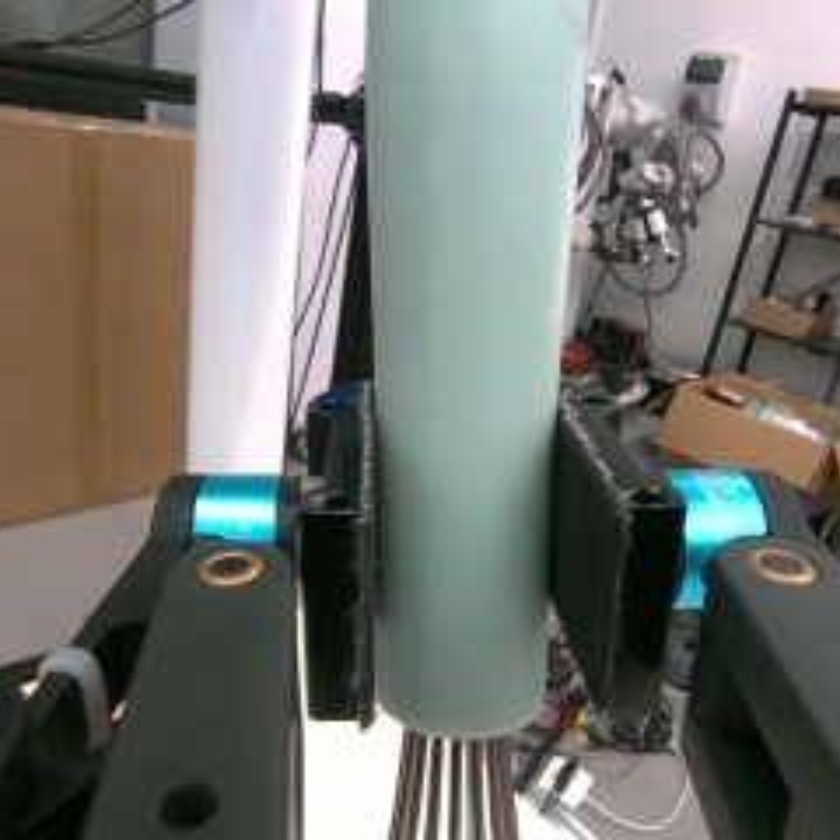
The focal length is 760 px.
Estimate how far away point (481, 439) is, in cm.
8.9
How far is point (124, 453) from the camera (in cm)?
183.2
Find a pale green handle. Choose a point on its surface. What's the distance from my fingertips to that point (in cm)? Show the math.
Where the fingertips would meet: pixel (438, 463), depth ~ 11.2 cm
Pale green handle: pixel (460, 351), depth ~ 8.7 cm
Forward = object depth - fingertip depth = 8.7 - 11.2 = -2.5 cm
Right of the fingertips ~ 0.1 cm
Down from the fingertips ~ -1.4 cm
Straight-line distance = sqrt(forward**2 + right**2 + down**2) = sqrt((-2.5)**2 + 0.1**2 + (-1.4)**2) = 2.9 cm
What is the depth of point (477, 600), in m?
0.093
